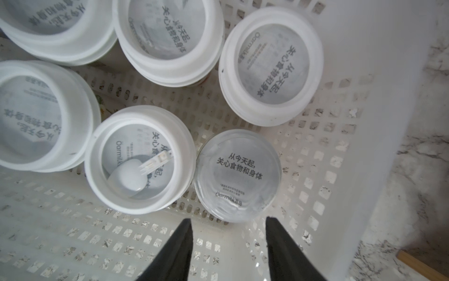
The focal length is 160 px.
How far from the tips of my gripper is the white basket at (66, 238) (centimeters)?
14.6

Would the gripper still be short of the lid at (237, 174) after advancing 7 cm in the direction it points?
no

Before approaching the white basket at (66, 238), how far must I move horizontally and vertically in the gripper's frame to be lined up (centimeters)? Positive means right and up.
[-13.8, -4.3]

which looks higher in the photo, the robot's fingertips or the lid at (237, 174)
the lid at (237, 174)

